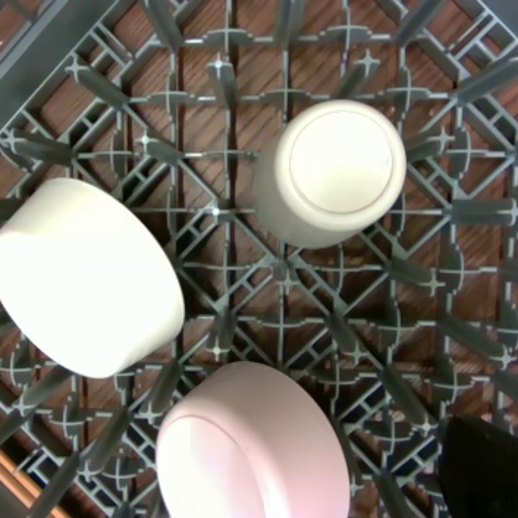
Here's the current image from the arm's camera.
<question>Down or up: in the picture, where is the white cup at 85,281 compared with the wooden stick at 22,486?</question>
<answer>up</answer>
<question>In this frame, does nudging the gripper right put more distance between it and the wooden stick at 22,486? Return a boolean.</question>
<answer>true</answer>
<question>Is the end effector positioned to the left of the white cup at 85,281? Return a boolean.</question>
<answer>false</answer>
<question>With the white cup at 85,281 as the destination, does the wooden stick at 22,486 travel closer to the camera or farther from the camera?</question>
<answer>closer</answer>
